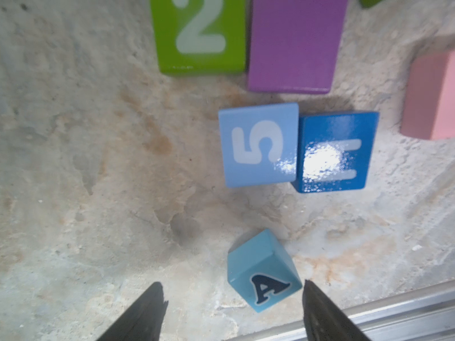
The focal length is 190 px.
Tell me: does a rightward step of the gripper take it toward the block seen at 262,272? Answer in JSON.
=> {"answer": true}
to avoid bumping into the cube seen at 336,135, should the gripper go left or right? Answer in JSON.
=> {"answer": "left"}
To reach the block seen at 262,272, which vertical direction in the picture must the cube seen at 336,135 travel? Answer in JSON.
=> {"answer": "down"}
